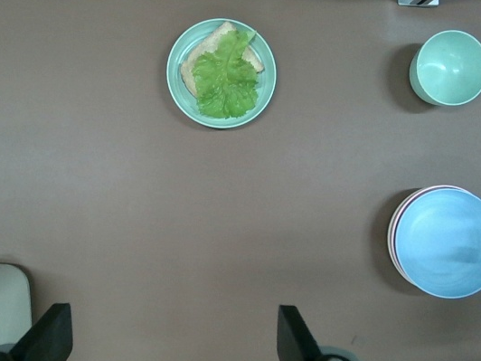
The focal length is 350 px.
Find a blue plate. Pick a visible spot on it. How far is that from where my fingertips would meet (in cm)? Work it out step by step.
Where the fingertips would meet: at (174, 326), depth ≈ 16.4 cm
Blue plate: at (447, 244), depth ≈ 64.6 cm
Ahead = object depth - fingertip depth = 64.6 - 16.4 = 48.2 cm
Right of the fingertips ≈ 47.9 cm
Down from the fingertips ≈ 3.2 cm
Distance = √(ahead² + right² + down²) = √(48.2² + 47.9² + 3.2²) = 68.0 cm
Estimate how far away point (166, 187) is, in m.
0.641
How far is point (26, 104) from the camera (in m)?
0.630
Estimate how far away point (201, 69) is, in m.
0.611
